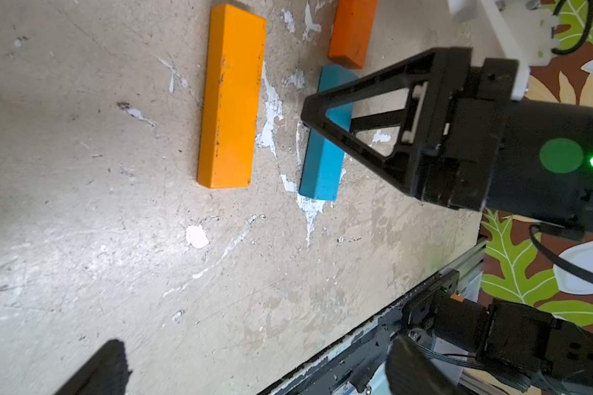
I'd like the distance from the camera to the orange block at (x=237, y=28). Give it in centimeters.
Approximately 17.0 centimeters
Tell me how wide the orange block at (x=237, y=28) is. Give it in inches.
Approximately 1.2 inches
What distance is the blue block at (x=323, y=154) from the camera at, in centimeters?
Approximately 23.7 centimeters
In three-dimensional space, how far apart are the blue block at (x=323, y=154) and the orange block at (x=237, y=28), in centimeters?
Approximately 10.4 centimeters
